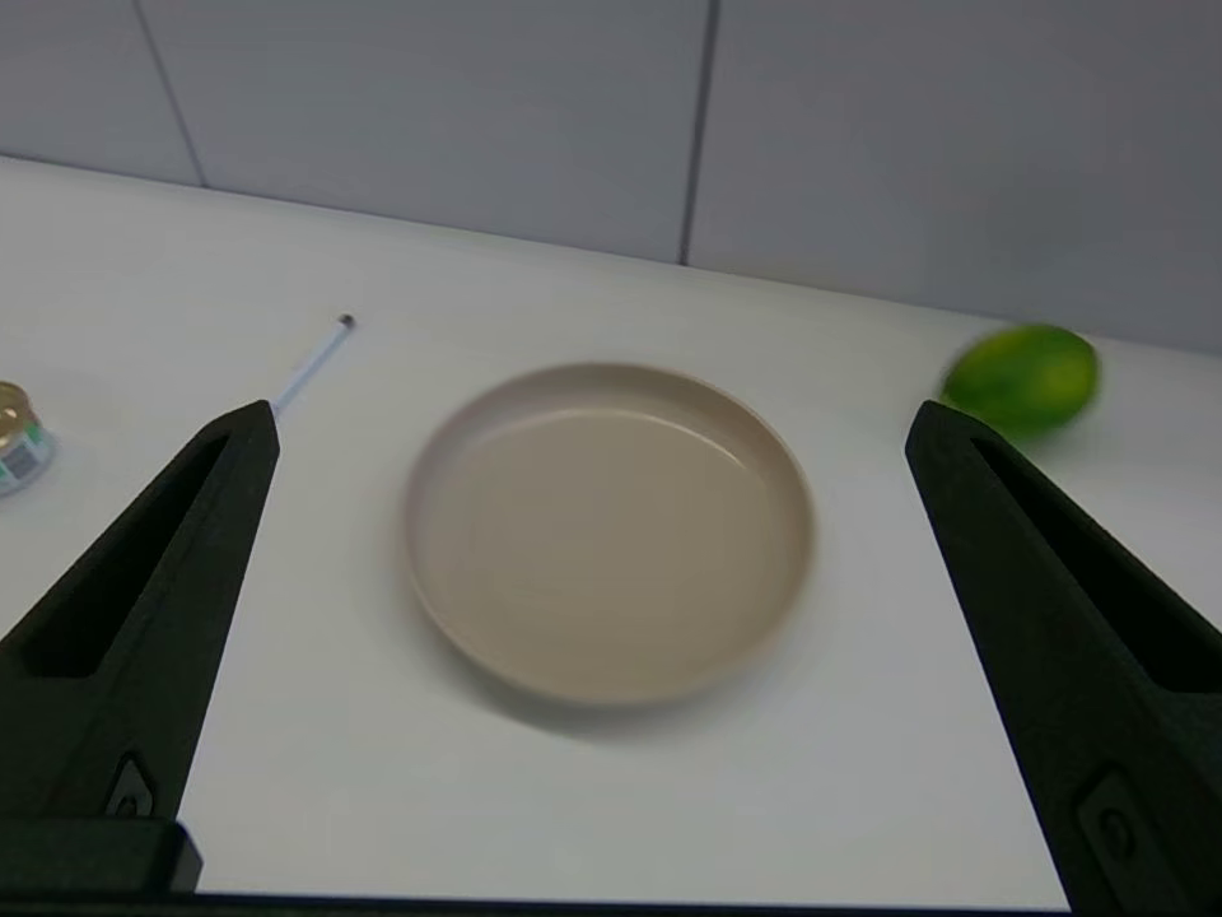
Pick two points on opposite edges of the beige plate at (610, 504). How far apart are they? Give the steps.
Actual size ≈ 20.7 cm
Opposite edges: (405, 534), (811, 534)
Size in the image = 811 - 405 = 406 px
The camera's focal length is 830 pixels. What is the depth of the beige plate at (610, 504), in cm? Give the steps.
Depth = focal length * actual size / size in the image = 830 * 20.7 / 406 = 42.3 cm
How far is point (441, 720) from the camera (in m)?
0.378
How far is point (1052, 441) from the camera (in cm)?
46.6
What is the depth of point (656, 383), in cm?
47.9
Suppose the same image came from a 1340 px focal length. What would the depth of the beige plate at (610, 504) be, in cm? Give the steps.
Depth = focal length * actual size / size in the image = 1340 * 20.7 / 406 = 68.3 cm
